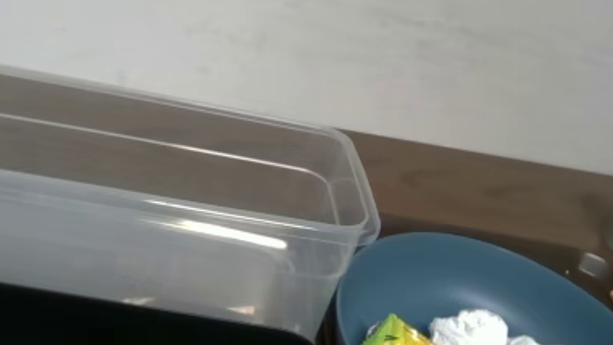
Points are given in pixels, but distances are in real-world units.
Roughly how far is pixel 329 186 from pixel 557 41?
0.421m

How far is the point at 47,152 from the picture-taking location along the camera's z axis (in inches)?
13.84

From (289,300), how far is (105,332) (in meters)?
0.097

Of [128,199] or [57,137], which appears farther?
[57,137]

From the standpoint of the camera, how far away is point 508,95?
651mm

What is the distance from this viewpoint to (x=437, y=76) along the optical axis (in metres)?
0.625

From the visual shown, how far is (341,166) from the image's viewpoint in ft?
1.087

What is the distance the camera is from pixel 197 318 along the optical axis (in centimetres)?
26.3

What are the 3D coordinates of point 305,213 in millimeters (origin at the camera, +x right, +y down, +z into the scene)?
(-1, 29, 371)

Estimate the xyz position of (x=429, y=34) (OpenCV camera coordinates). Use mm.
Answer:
(135, -152, 601)

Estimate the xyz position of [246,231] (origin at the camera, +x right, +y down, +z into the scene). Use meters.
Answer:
(-0.029, 0.028, 0.247)

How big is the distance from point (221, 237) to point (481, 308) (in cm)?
22.0

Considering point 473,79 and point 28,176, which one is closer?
point 28,176

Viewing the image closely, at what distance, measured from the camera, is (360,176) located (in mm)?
305

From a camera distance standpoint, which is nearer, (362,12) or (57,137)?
(57,137)

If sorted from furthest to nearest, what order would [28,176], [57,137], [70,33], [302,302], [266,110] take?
[266,110]
[70,33]
[57,137]
[302,302]
[28,176]

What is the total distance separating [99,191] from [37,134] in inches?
5.70

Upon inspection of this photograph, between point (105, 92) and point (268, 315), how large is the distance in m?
0.181

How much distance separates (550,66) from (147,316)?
0.565 m

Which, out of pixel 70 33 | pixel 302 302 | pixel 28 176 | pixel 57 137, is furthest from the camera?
pixel 70 33

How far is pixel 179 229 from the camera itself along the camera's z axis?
0.805ft

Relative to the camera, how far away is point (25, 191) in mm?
231

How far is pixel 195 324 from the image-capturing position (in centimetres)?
26.3
